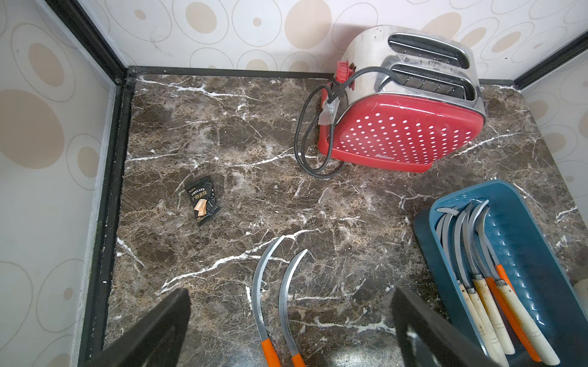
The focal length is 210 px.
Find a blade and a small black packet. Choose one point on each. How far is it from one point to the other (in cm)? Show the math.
Blade: at (282, 301), depth ≈ 38.0 cm
Small black packet: at (201, 189), depth ≈ 39.5 cm
Gap across the image ≈ 25.0 cm
Depth gap = 39.5 - 38.0 = 1.5 cm
Distance = √(gap across the image² + depth gap²) = √(25.0² + 1.5²) = 25.0 cm
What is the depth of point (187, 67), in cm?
51.4
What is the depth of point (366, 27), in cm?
48.2
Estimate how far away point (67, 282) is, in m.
0.348
